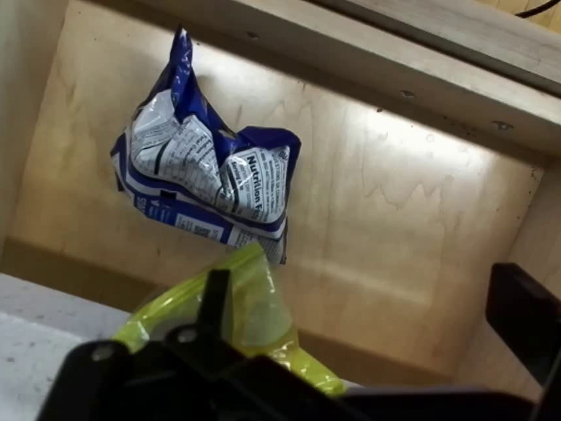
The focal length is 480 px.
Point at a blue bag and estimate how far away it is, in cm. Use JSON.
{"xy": [204, 174], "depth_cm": 24.5}
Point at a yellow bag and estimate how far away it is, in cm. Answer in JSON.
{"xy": [265, 335], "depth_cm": 16.8}
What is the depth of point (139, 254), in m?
0.340
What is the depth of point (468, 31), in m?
0.216
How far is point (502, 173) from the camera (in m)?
0.337
